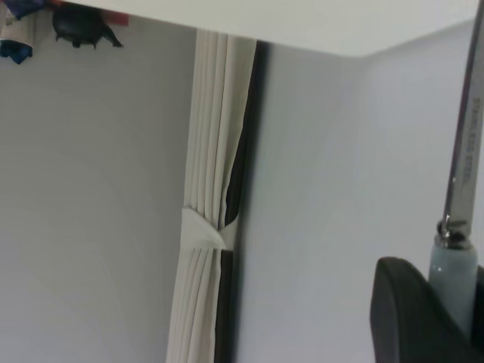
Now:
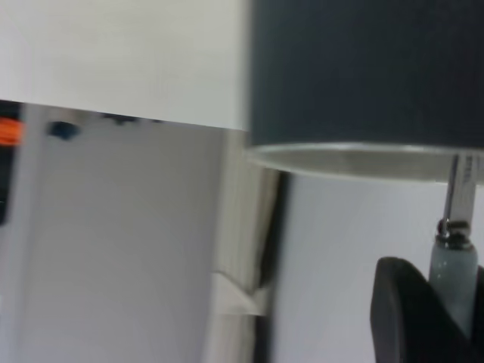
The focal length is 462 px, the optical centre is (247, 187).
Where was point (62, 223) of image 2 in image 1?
[17, 153]
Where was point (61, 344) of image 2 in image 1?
[18, 278]
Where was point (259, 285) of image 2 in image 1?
[225, 219]
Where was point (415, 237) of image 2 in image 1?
[387, 152]
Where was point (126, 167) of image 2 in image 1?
[86, 97]
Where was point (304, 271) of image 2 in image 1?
[271, 202]
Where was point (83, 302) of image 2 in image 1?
[41, 237]
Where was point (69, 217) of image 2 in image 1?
[24, 147]
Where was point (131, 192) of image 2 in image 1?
[92, 124]
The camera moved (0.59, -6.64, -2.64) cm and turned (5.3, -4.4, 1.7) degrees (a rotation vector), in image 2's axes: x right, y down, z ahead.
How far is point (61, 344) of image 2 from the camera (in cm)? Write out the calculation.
Match in image 1: (18, 278)
Lens distortion: small
Corrected for the turn = (18, 278) rotated by (-5.3, 4.4, -1.7) degrees = (59, 326)
Disparity in y = 326 - 344 = -18 px
Pixels from centre = 326 - 187 = 139 px
Depth = (focal length · move down - pixels from centre · move ahead) / disparity = (462 · (-6.64) - 139 · (-2.64)) / (-18) = (-3067.68 - (-366.96)) / (-18) = -2700.72 / (-18) = 150.0 cm
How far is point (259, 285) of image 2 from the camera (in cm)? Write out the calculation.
Match in image 1: (225, 219)
Lens distortion: small
Corrected for the turn = (225, 219) rotated by (-5.3, 4.4, -1.7) degrees = (262, 262)
Disparity in y = 262 - 285 = -23 px
Pixels from centre = 262 - 187 = 75 px
Depth = (focal length · move down - pixels from centre · move ahead) / disparity = (462 · (-6.64) - 75 · (-2.64)) / (-23) = (-3067.68 - (-198)) / (-23) = -2869.68 / (-23) = 124.8 cm
